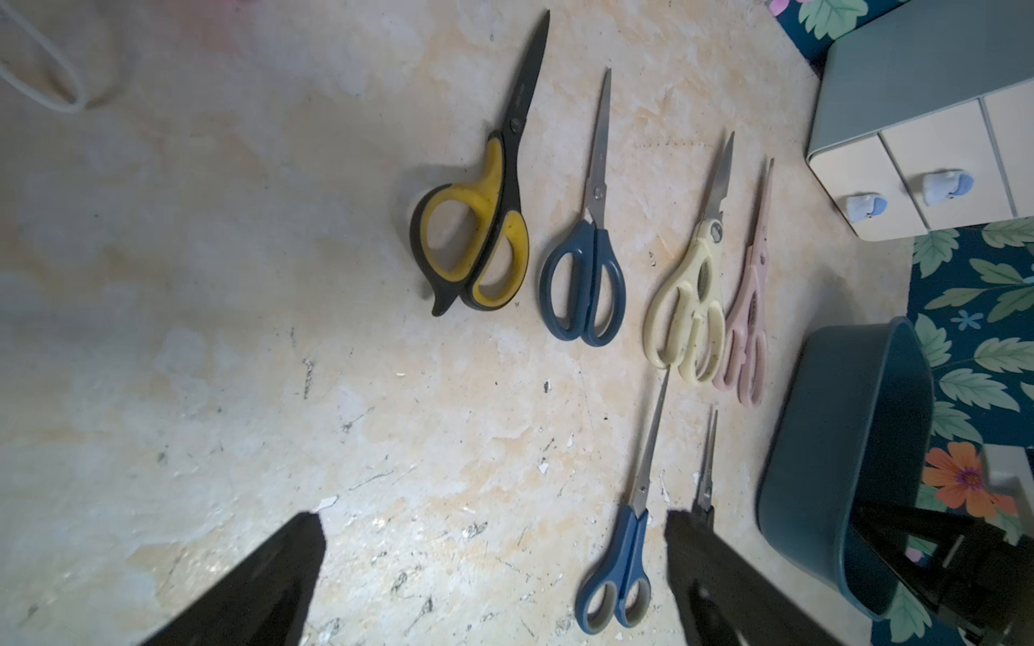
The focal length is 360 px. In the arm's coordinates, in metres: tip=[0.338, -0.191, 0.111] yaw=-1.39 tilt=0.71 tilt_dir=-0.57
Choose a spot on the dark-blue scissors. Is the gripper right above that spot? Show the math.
Dark-blue scissors: at (619, 575)
Going straight down, the gripper lands at: (402, 439)
Offset right in the picture ≈ 0.144 m
Offset up in the picture ≈ -0.102 m
Picture right, in the arm's axes = (cos(yaw), sin(yaw)) = (cos(-1.39), sin(-1.39)) = (0.180, -0.984)
Picture up, in the arm's axes = (-sin(yaw), cos(yaw)) = (0.984, 0.180)
Move = offset right × picture right + offset up × picture up = 0.144 × (0.180, -0.984) + (-0.102) × (0.984, 0.180) = (-0.074, -0.160) m
Goal = tip + move = (0.338, -0.191) + (-0.074, -0.160) = (0.264, -0.351) m
Length of the move = √((-0.074)² + (-0.160)²) = 0.176 m
Lined up (within 0.02 m)? 0.176 ≥ 0.02, so no
